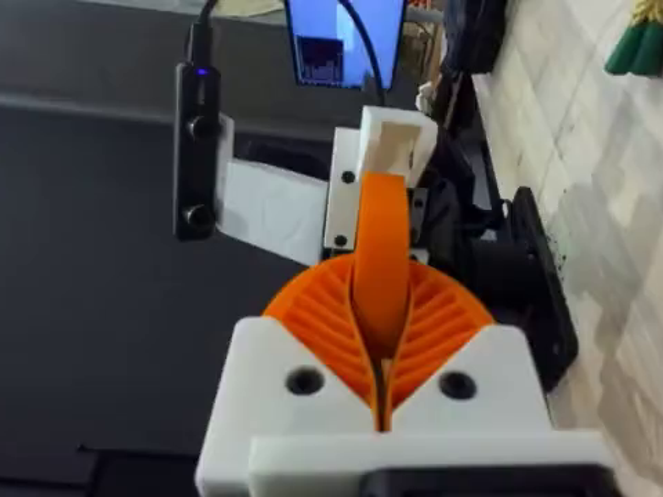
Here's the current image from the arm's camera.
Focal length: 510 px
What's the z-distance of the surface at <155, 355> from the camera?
about 2470 mm

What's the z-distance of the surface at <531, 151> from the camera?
about 510 mm

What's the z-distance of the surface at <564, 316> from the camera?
about 389 mm

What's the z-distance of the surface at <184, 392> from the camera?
about 2343 mm

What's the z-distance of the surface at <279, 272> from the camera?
about 2919 mm

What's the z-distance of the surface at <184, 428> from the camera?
about 2228 mm

